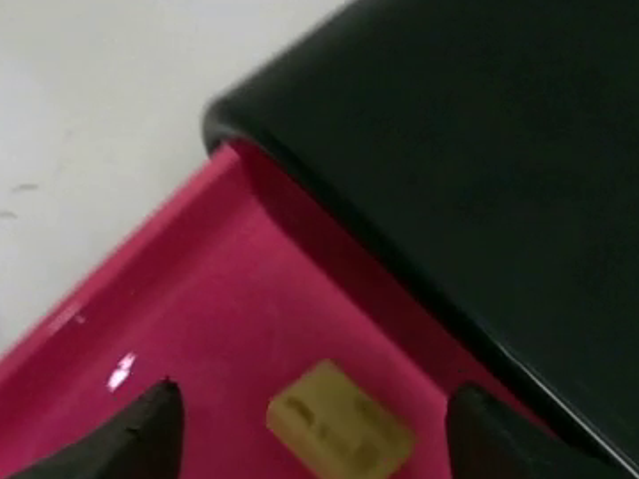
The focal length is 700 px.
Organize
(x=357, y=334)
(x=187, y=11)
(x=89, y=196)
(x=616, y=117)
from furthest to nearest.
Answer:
(x=187, y=11) > (x=89, y=196) > (x=357, y=334) > (x=616, y=117)

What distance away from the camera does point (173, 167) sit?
0.36 meters

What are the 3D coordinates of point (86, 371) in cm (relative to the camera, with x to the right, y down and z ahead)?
(-6.6, 3.8, 19.7)

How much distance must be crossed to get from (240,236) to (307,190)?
46 mm

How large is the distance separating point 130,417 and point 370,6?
0.12 m

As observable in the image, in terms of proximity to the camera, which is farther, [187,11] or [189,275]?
[187,11]

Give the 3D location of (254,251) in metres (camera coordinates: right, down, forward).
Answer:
(-0.018, 0.003, 0.199)

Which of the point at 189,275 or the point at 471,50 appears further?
the point at 189,275

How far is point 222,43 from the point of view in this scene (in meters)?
0.40

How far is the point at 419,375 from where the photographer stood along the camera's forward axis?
0.19m

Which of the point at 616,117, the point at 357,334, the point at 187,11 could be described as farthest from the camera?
the point at 187,11

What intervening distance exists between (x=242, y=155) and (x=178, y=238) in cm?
2.9

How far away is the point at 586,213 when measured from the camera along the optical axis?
0.15 m

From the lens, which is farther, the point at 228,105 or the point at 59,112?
the point at 59,112

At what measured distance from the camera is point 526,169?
15.5 cm

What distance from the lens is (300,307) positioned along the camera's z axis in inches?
7.70

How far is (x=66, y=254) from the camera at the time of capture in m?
0.34

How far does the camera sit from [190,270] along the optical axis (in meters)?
0.20

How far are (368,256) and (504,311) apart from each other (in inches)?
1.28

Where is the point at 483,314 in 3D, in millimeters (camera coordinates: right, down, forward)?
(33, 15, 141)

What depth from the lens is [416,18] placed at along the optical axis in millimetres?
174

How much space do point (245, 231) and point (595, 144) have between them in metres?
0.09
